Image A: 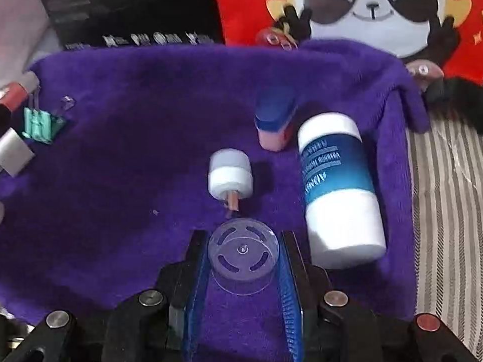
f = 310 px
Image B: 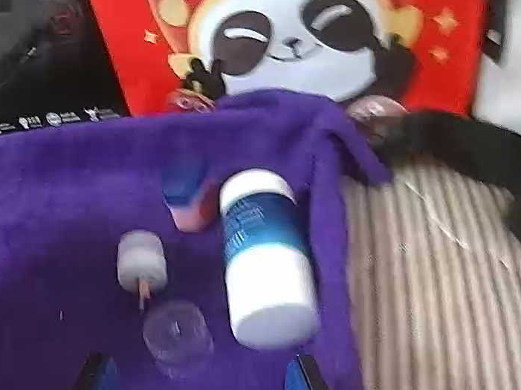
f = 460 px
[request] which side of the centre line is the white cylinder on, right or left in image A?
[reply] right
